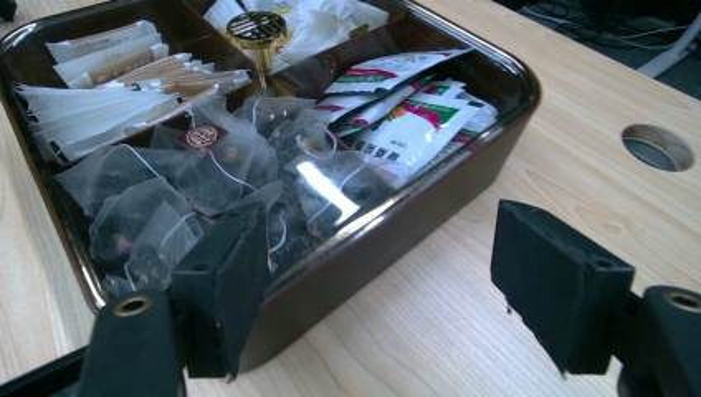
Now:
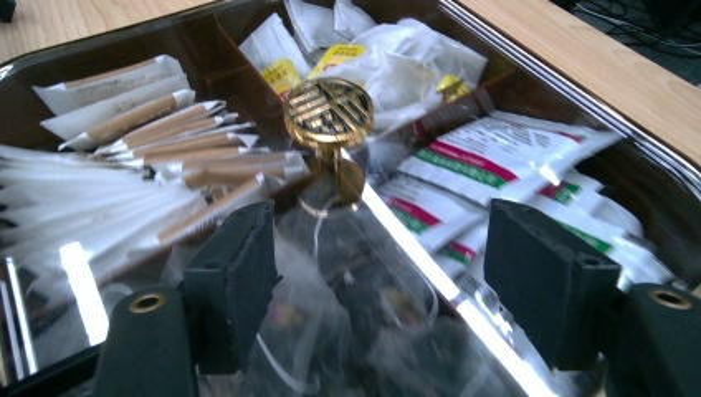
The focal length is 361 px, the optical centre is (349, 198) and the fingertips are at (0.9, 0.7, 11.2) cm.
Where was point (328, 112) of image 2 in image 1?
[256, 28]
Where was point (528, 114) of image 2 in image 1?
[421, 50]
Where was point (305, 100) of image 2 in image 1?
[240, 23]
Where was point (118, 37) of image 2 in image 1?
[108, 7]
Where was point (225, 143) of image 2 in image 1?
[191, 72]
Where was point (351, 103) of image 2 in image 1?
[271, 23]
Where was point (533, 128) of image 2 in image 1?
[419, 54]
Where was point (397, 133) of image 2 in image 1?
[318, 59]
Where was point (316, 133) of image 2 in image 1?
[248, 39]
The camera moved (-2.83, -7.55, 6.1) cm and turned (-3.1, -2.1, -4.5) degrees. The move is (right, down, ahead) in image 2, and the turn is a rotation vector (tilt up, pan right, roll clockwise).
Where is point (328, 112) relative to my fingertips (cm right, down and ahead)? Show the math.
In image 1: (256, 28)
Lens distortion: small
Without the rotation = (256, 28) rotated by (3.1, 2.1, 4.5) degrees = (282, -1)
Disparity in y = -1 - 112 = -113 px
Pixels from centre = -1 - 198 = -199 px
Depth = (focal length * move down - pixels from centre * move ahead) / disparity = (361 * (-7.55) - (-199) * 6.1) / (-113) = (-2725.55 - (-1213.9)) / (-113) = -1511.65 / (-113) = 13.4 cm
Right of the camera = (x - centre x) * depth / focal length = (328 - 349) * 13.4 / 361 = -0.8 cm
Down from the camera = (y - centre y) * depth / focal length = (112 - 198) * 13.4 / 361 = -3.2 cm
From the fingertips = (right, down, depth) - fingertips = (-0.8, -3.2, 13.4) - (0.9, 0.7, 11.2) = (-1.7, -3.9, 2.2) cm
Would the fingertips close on that exact spot? no
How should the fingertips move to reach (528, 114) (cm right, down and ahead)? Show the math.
In image 1: (421, 50)
Lens distortion: small
Without the rotation = (421, 50) rotated by (3.1, 2.1, 4.5) degrees = (449, 32)
Disparity in y = 32 - 114 = -82 px
Pixels from centre = 32 - 198 = -166 px
Depth = (focal length * move down - pixels from centre * move ahead) / disparity = (361 * (-7.55) - (-166) * 6.1) / (-82) = (-2725.55 - (-1012.6)) / (-82) = -1712.95 / (-82) = 20.9 cm
Right of the camera = (x - centre x) * depth / focal length = (528 - 349) * 20.9 / 361 = 10.4 cm
Down from the camera = (y - centre y) * depth / focal length = (114 - 198) * 20.9 / 361 = -4.9 cm
From the fingertips = (right, down, depth) - fingertips = (10.4, -4.9, 20.9) - (0.9, 0.7, 11.2) = (9.5, -5.6, 9.7) cm
Would the fingertips close on that exact spot? no
